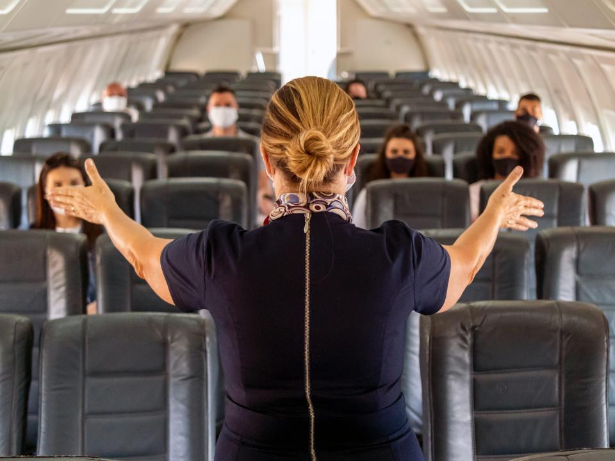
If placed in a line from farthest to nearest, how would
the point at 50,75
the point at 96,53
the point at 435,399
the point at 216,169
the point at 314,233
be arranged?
1. the point at 96,53
2. the point at 50,75
3. the point at 216,169
4. the point at 435,399
5. the point at 314,233

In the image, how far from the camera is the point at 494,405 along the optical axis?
2.82 meters

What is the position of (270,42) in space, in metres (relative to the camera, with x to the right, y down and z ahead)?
(-0.99, -5.03, 24.22)

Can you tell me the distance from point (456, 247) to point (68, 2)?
731 centimetres

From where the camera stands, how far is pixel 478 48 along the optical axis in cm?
1781

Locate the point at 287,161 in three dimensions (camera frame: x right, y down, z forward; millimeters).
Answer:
(-43, -150, 1978)

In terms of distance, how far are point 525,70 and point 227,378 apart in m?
13.5

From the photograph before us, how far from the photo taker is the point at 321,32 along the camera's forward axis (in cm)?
2325

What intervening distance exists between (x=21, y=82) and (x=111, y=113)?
6.70ft

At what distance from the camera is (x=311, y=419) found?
193 centimetres

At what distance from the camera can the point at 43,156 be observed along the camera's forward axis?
6.51m

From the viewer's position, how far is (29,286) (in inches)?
145

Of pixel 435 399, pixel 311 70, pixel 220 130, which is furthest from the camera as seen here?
pixel 311 70

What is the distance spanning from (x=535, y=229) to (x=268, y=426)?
3.54 meters

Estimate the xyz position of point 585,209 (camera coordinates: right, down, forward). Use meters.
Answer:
(1.57, -0.12, 5.12)

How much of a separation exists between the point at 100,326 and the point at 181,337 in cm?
26

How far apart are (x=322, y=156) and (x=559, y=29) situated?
750 cm

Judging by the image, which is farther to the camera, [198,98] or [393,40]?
[393,40]

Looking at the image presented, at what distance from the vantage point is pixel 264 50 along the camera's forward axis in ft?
79.3

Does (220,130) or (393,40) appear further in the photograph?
(393,40)

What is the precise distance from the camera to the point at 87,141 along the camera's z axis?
25.0ft

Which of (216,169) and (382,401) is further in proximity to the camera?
(216,169)

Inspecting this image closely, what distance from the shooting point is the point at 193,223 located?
198 inches
